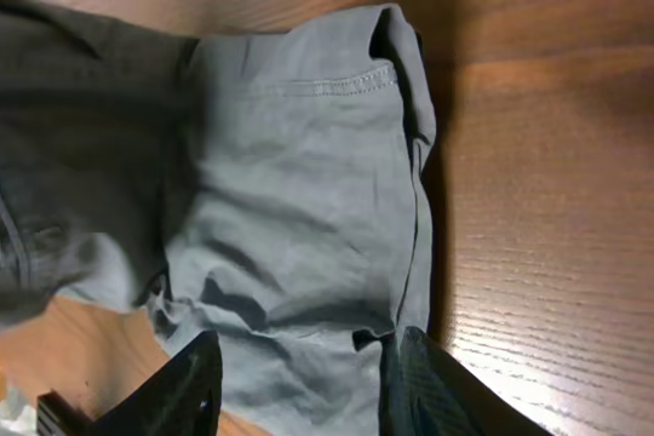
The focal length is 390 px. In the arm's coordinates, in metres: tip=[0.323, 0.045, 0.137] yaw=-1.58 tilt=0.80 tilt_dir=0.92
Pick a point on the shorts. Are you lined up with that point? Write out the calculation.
Shorts: at (287, 182)
Spot straight below the gripper: (484, 286)
Error right in the image ≈ -0.138 m
Error up in the image ≈ 0.064 m
Image right, in the arm's axes = (cos(yaw), sin(yaw)) = (cos(-1.58), sin(-1.58)) = (-0.009, -1.000)
Image up, in the arm's axes = (-sin(yaw), cos(yaw)) = (1.000, -0.009)
Move = error right × image right + error up × image up = -0.138 × (-0.009, -1.000) + 0.064 × (1.000, -0.009) = (0.065, 0.137) m
New position = tip + move = (0.323, 0.045) + (0.065, 0.137) = (0.388, 0.182) m
Length of the move = √(0.065² + 0.137²) = 0.152 m
Lined up (within 0.02 m)? 0.152 ≥ 0.02, so no
